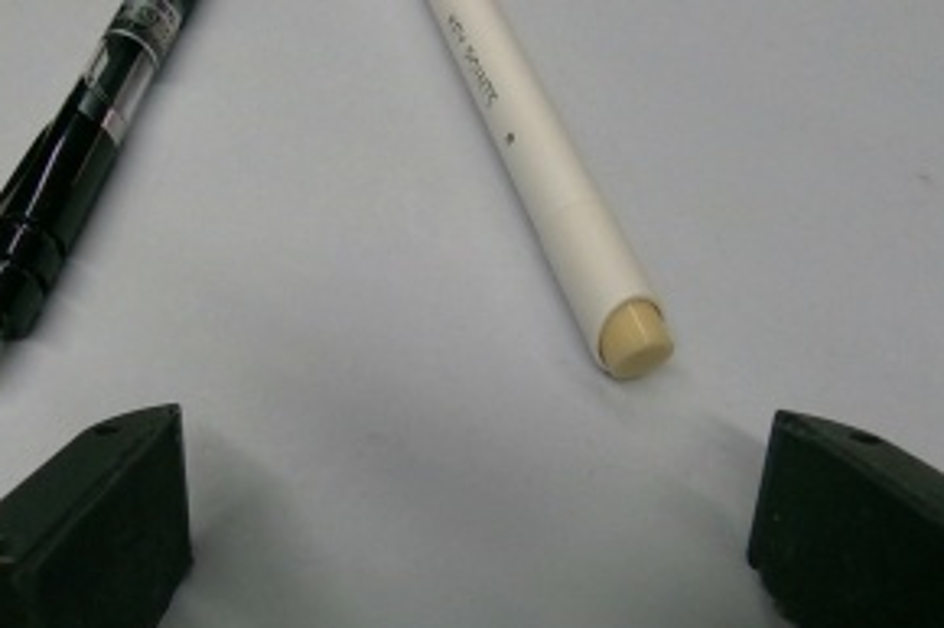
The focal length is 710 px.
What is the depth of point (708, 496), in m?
0.107
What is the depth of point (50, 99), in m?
0.149
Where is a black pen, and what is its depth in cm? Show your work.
Position in the image: (4, 268)
Opposite edges: (19, 166), (91, 202)
Span in pixels = √((91 - 19)² + (202 - 166)²) = 80 px
True span ≈ 1.3 cm
Depth = focal length × true span / span in pixels = 710 × 1.3 / 80 = 11.5 cm
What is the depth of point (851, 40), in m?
0.158
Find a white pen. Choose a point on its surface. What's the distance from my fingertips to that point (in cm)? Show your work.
Where the fingertips would meet: at (455, 431), depth ≈ 11.2 cm
White pen: at (613, 300), depth ≈ 10.9 cm
Ahead = object depth - fingertip depth = 10.9 - 11.2 = -0.3 cm
Right of the fingertips ≈ 2.4 cm
Down from the fingertips ≈ -2.0 cm
Straight-line distance = √(ahead² + right² + down²) = √((-0.3)² + 2.4² + (-2.0)²) = 3.1 cm
